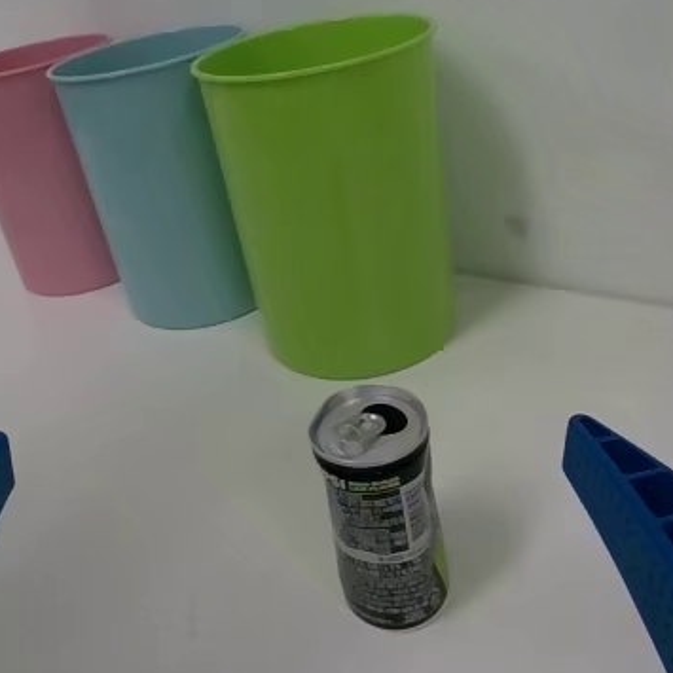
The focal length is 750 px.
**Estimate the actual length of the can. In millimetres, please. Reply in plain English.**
It measures roughly 113 mm.

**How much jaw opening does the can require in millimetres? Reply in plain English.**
Best guess: 45 mm.

